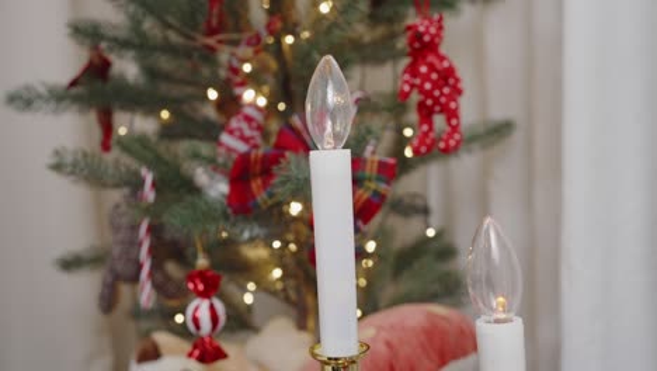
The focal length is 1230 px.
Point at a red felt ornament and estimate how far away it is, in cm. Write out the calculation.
Location: (249, 111)
Opposite edges: (233, 156), (271, 17)
Size in pixels = √((271 - 233)² + (156 - 17)²) = 144 px
Actual size ≈ 11.2 cm
Depth = focal length × actual size / size in pixels = 1230 × 11.2 / 144 = 95.7 cm
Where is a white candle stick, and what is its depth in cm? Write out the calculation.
Location: (332, 208)
Opposite edges: (326, 56), (340, 354)
Size in pixels = √((340 - 326)² + (354 - 56)²) = 298 px
Actual size ≈ 13.7 cm
Depth = focal length × actual size / size in pixels = 1230 × 13.7 / 298 = 56.5 cm
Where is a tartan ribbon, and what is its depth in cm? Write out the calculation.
Location: (298, 141)
Opposite edges: (230, 170), (392, 180)
Size in pixels = √((392 - 230)² + (180 - 170)²) = 162 px
Actual size ≈ 11.8 cm
Depth = focal length × actual size / size in pixels = 1230 × 11.8 / 162 = 89.6 cm
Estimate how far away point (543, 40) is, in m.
1.050
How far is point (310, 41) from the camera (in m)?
0.925
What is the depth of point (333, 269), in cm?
56.7
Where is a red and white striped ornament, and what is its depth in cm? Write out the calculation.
Location: (146, 245)
Opposite edges: (145, 308), (146, 169)
Size in pixels = √((146 - 145)² + (308 - 169)²) = 139 px
Actual size ≈ 11.0 cm
Depth = focal length × actual size / size in pixels = 1230 × 11.0 / 139 = 97.3 cm
